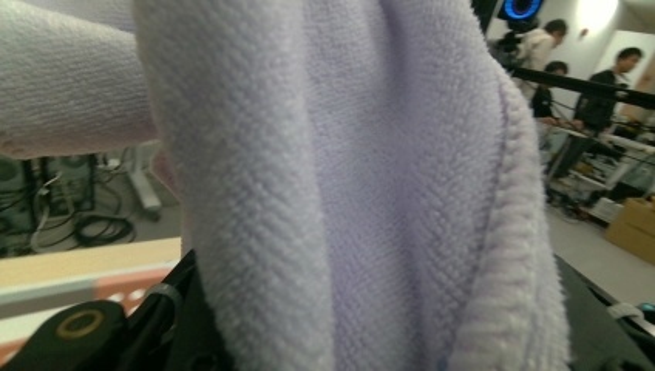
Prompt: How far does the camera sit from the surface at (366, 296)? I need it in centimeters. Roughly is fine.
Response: 7 centimeters

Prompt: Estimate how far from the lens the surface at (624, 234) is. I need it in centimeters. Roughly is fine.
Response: 255 centimeters

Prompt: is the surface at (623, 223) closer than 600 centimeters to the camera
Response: yes

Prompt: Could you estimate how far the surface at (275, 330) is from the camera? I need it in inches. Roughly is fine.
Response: 2 inches

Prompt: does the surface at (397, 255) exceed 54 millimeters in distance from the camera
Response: yes

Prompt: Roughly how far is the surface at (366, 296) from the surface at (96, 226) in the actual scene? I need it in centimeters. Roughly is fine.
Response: 163 centimeters

